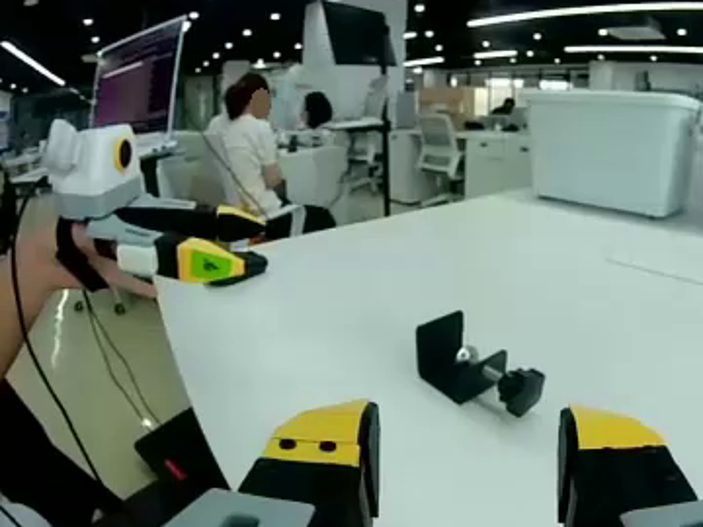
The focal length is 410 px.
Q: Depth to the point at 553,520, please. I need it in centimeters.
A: 18.7
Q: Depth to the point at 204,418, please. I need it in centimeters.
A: 31.0
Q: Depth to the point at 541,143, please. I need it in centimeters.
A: 88.3
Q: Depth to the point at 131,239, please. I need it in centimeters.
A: 27.4
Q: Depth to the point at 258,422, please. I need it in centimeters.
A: 30.5
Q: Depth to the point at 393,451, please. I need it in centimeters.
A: 26.7
